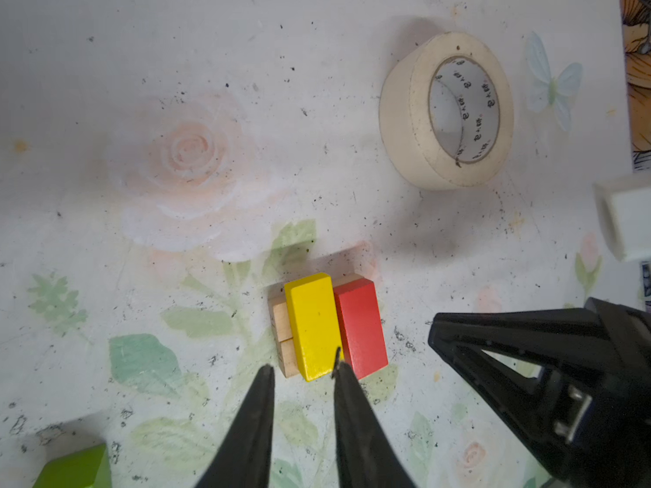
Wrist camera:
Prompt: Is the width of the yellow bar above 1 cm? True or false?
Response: true

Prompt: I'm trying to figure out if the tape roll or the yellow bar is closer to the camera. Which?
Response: the yellow bar

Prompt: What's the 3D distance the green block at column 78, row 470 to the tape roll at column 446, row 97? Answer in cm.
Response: 36.4 cm

